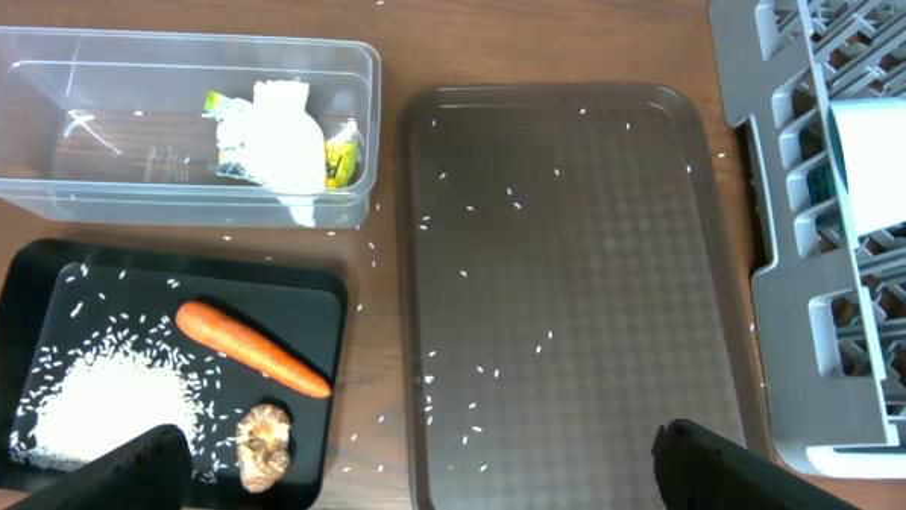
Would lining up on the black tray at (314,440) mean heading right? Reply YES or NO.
NO
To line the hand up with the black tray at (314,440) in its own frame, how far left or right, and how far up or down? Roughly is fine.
It's 0.09 m to the left and 0.23 m down.
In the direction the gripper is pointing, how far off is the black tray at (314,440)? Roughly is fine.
Something like 0.23 m.
